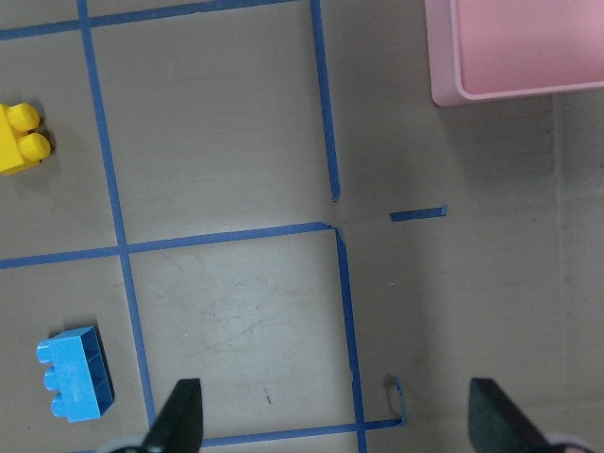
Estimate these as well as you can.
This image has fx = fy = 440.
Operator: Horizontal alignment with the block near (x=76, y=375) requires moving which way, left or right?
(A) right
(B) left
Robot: (B)
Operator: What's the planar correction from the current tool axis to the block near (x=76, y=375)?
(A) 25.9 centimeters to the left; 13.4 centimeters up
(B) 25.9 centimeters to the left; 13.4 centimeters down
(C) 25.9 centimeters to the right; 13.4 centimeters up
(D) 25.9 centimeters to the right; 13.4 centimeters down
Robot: (B)
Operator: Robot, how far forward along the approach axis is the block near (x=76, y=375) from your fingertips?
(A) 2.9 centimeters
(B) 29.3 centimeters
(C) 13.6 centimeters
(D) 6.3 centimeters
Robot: (B)
